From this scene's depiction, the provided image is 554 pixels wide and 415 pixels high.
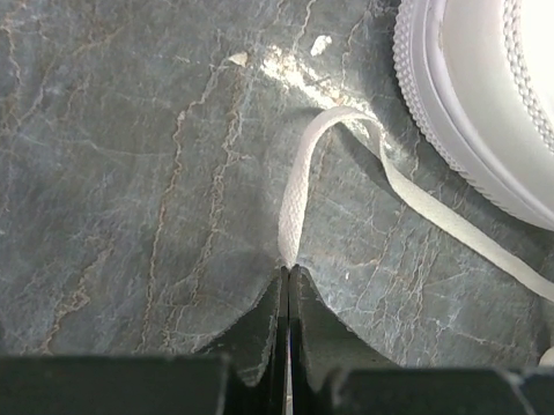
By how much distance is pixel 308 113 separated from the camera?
0.15 metres

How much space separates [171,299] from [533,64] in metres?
0.13

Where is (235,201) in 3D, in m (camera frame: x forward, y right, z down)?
(0.152, -0.014, -0.002)

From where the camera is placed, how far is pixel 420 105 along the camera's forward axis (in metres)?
0.14

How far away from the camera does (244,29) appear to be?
0.464 feet

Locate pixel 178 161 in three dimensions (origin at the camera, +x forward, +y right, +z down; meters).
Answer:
(0.145, -0.031, -0.014)

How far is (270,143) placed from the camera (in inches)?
5.93

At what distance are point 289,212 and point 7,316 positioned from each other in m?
0.09

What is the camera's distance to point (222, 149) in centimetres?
14.7

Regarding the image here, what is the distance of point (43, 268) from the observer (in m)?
0.14

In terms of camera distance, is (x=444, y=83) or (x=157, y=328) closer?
(x=444, y=83)

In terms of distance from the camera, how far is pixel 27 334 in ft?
0.47

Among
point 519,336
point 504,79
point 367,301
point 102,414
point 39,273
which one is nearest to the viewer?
point 102,414

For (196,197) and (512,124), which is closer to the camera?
(512,124)

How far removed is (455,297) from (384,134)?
7.5 cm

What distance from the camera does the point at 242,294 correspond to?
0.16 m

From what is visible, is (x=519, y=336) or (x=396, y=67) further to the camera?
(x=519, y=336)

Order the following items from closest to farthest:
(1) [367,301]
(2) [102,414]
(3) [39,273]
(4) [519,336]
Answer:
(2) [102,414] < (3) [39,273] < (1) [367,301] < (4) [519,336]

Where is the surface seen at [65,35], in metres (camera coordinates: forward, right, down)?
(0.130, -0.059, -0.048)

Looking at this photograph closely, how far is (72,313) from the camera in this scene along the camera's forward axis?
147mm

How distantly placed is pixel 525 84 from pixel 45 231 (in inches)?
5.58

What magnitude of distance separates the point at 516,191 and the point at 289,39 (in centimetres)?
8.9

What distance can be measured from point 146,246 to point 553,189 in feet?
0.42
